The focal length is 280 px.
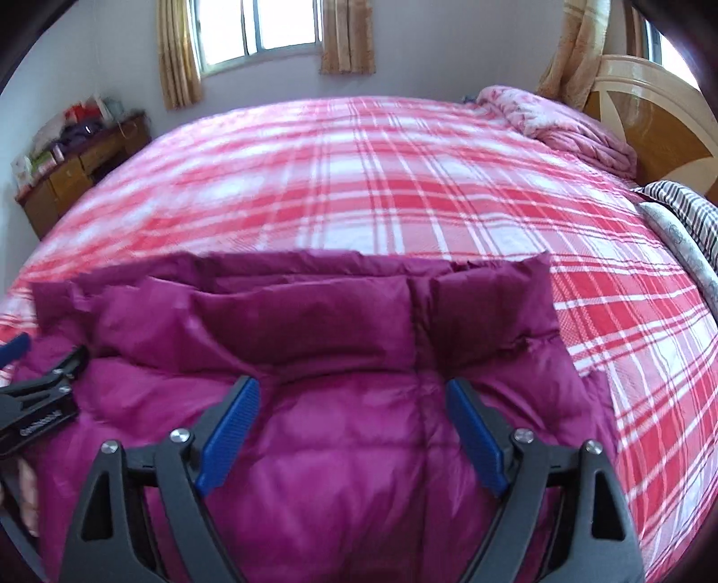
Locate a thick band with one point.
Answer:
(314, 323)

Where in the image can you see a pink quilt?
(561, 121)

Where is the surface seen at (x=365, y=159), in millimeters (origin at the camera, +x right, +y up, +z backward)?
(20, 208, -352)

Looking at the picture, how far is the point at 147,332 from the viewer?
4.27 inches

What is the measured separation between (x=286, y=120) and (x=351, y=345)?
753 millimetres

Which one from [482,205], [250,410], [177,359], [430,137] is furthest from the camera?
[430,137]

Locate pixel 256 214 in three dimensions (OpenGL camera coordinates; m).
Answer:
(-0.102, 0.099, -0.274)

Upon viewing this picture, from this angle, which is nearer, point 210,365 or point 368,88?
point 210,365

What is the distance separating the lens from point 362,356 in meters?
0.121

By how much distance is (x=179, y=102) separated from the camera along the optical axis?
1.304 m

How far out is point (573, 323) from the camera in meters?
0.165

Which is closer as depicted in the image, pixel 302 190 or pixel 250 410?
pixel 250 410

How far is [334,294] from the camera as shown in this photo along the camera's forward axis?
0.373 feet

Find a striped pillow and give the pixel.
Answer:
[686, 210]

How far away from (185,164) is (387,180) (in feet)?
1.423

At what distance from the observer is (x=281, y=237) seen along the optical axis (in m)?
0.242

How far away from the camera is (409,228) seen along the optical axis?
24.0 cm

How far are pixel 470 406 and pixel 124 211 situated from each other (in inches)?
21.54

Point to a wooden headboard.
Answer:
(650, 112)

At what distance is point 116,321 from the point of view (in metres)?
0.110

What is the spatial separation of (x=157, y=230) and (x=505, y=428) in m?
0.379
